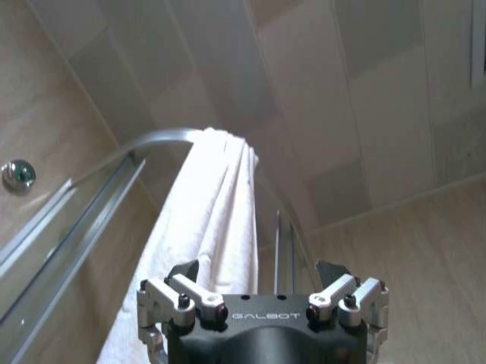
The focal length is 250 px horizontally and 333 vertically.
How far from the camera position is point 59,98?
113.4 centimetres

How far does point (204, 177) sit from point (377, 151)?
3.146ft

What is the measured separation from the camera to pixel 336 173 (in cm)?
129.9

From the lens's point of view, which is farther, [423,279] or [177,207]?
[423,279]

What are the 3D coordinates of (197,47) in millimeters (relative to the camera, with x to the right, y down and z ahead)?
(-214, -464, 1100)

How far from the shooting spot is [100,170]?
3.266 ft

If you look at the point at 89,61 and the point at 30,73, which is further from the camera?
the point at 89,61

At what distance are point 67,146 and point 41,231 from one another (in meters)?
0.336

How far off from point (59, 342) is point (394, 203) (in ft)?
5.247

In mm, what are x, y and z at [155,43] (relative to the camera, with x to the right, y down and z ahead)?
(-407, -484, 1114)

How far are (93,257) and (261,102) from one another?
3.093ft

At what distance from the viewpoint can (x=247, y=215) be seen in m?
0.607

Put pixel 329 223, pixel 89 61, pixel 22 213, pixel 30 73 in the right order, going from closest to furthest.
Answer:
pixel 22 213
pixel 30 73
pixel 89 61
pixel 329 223

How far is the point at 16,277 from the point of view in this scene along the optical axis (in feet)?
2.667

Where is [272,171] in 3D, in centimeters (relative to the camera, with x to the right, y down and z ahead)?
(14.5, -5.6, 131.6)

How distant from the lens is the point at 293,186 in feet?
4.479

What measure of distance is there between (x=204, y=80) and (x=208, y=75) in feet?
0.093

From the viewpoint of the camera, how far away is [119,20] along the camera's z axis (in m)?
1.086

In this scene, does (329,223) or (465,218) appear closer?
(465,218)

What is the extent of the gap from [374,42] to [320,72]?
0.228m

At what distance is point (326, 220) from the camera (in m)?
1.446

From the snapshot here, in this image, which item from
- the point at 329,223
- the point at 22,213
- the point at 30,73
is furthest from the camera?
the point at 329,223

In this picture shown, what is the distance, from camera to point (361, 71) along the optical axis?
3.497 feet
